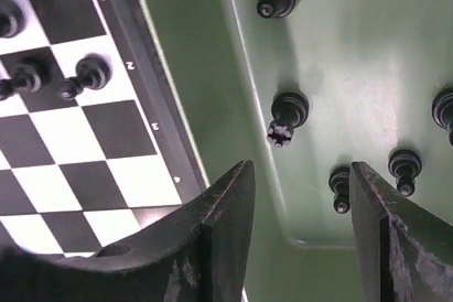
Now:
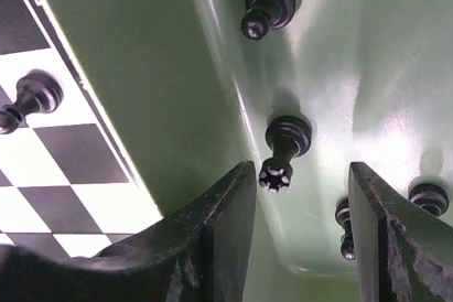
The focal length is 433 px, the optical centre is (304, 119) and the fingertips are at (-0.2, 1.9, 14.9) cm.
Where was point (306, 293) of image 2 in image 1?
[304, 265]
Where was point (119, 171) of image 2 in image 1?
[149, 144]
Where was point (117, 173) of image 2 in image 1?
[147, 146]
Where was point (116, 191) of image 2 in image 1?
[144, 163]
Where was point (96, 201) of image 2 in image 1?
[126, 175]
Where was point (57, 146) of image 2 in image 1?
[99, 122]
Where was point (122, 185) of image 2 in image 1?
[151, 157]
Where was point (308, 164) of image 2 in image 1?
[306, 136]
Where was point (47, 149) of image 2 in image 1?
[91, 125]
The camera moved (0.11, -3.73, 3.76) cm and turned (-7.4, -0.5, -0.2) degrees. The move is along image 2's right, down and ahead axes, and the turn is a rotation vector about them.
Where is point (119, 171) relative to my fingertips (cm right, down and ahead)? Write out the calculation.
In image 1: (149, 144)
Lens distortion: small
Corrected for the turn = (149, 144) rotated by (7.4, 0.5, 0.2) degrees = (153, 87)
Disparity in y = 87 - 171 = -84 px
Pixels from centre = 87 - 119 = -32 px
Depth = (focal length * move down - pixels from centre * move ahead) / disparity = (433 * (-3.73) - (-32) * 3.76) / (-84) = (-1615.09 - (-120.32)) / (-84) = -1494.77 / (-84) = 17.8 cm
Right of the camera = (x - centre x) * depth / focal length = (119 - 304) * 17.8 / 433 = -7.6 cm
Down from the camera = (y - centre y) * depth / focal length = (171 - 119) * 17.8 / 433 = 2.1 cm
Offset = (right, down, depth) - fingertips = (-7.6, 2.1, 17.8) - (-0.2, 1.9, 14.9) = (-7.4, 0.2, 2.9) cm
Between the fingers? no
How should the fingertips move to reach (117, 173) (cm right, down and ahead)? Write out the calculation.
In image 1: (147, 146)
Lens distortion: small
Corrected for the turn = (147, 146) rotated by (7.4, 0.5, 0.2) degrees = (151, 89)
Disparity in y = 89 - 173 = -84 px
Pixels from centre = 89 - 119 = -30 px
Depth = (focal length * move down - pixels from centre * move ahead) / disparity = (433 * (-3.73) - (-30) * 3.76) / (-84) = (-1615.09 - (-112.8)) / (-84) = -1502.29 / (-84) = 17.9 cm
Right of the camera = (x - centre x) * depth / focal length = (117 - 304) * 17.9 / 433 = -7.7 cm
Down from the camera = (y - centre y) * depth / focal length = (173 - 119) * 17.9 / 433 = 2.2 cm
Offset = (right, down, depth) - fingertips = (-7.7, 2.2, 17.9) - (-0.2, 1.9, 14.9) = (-7.5, 0.3, 3.0) cm
Between the fingers? no
